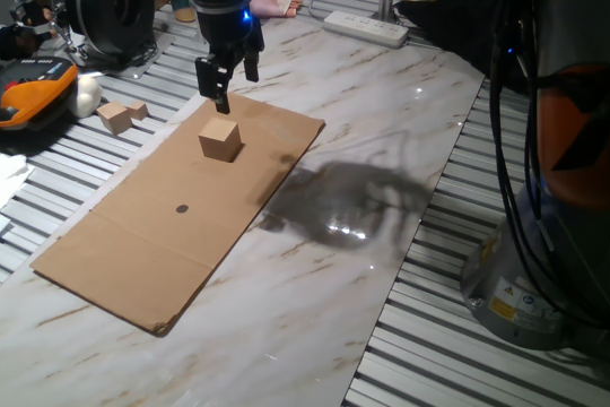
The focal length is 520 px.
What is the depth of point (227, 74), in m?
0.761
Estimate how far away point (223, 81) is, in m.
0.765
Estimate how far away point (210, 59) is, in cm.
73.0
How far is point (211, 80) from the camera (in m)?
0.736
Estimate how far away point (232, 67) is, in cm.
76.4
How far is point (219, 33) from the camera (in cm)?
71.6
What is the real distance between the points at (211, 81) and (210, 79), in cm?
0.4
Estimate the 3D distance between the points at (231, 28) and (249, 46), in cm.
7.8
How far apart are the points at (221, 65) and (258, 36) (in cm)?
9.4
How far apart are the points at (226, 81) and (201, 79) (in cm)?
4.2
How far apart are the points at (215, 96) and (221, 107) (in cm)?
3.8
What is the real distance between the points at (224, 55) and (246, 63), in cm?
9.9
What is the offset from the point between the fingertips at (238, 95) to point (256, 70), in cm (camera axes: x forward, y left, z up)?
0.7, -2.8, 4.2
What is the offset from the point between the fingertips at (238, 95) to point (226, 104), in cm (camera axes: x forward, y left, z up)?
-4.5, 1.3, -2.3
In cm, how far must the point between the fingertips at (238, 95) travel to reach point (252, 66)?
5.3
